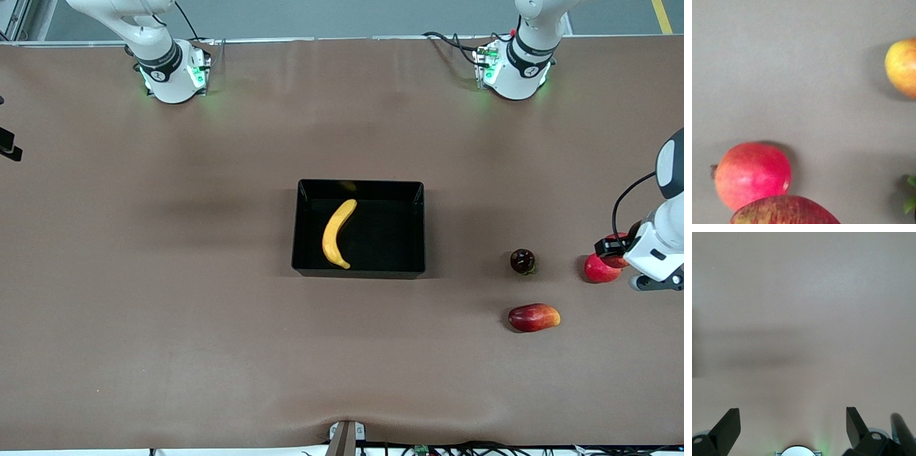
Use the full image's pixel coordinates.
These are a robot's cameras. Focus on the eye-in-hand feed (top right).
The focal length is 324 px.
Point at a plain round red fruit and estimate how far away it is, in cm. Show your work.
Position in the image: (753, 175)
Edge pixels: (715, 185), (788, 159)
Size in pixels = √((788 − 715)² + (185 − 159)²) = 77 px
True size ≈ 7.9 cm
Distance = focal length × true size / size in pixels = 324 × 7.9 / 77 = 33.2 cm
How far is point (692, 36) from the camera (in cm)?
36.2
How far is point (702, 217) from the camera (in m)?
0.412
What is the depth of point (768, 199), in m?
0.155
